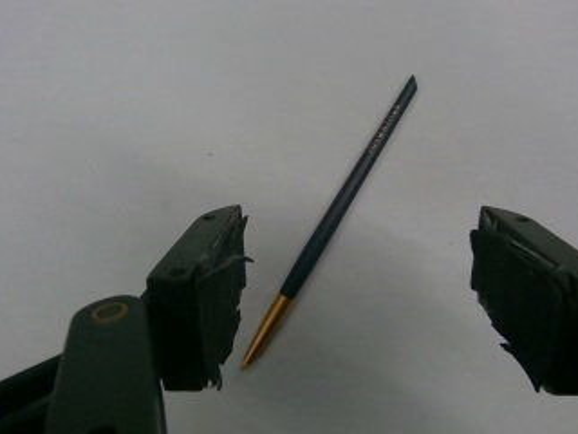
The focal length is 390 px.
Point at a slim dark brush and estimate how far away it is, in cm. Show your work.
Location: (338, 208)
Edge pixels: (242, 366), (416, 82)
Apparent span = sqrt((416 - 242)^2 + (366 - 82)^2) = 333 px
Actual span ≈ 14.4 cm
Distance from the camera = focal length * actual span / apparent span = 390 * 14.4 / 333 = 16.9 cm
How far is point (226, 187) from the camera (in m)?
0.174
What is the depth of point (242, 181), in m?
0.173
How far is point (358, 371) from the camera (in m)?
0.172
